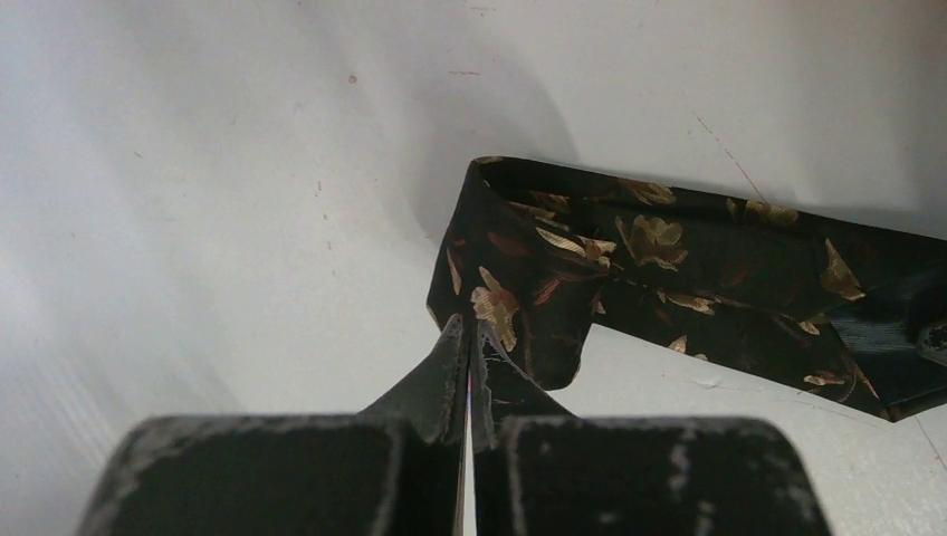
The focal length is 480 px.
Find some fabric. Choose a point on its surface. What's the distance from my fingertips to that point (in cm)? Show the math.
Where the fingertips would meet: at (469, 326), depth: about 14.9 cm
Fabric: at (794, 296), depth: about 19.1 cm
Ahead = object depth - fingertip depth = 19.1 - 14.9 = 4.2 cm
Right of the fingertips: about 13.0 cm
Down from the fingertips: about -0.7 cm
Total distance = sqrt(ahead^2 + right^2 + down^2) = sqrt(4.2^2 + 13.0^2 + (-0.7)^2) = 13.7 cm
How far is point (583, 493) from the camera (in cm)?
3.1
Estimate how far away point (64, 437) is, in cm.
33.4
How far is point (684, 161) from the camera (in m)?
0.208
